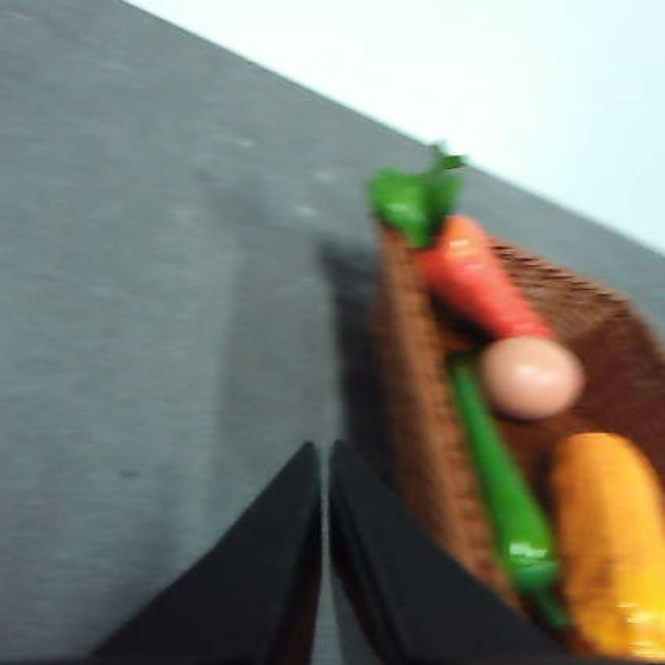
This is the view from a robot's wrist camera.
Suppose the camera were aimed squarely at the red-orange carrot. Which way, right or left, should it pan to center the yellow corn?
right

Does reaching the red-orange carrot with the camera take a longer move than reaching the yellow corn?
yes

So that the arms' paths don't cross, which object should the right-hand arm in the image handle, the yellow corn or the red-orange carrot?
the yellow corn

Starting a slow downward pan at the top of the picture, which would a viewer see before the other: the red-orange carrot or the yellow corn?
the red-orange carrot

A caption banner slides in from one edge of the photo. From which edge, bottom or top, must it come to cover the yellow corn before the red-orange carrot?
bottom

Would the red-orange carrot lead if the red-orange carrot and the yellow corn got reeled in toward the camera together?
no

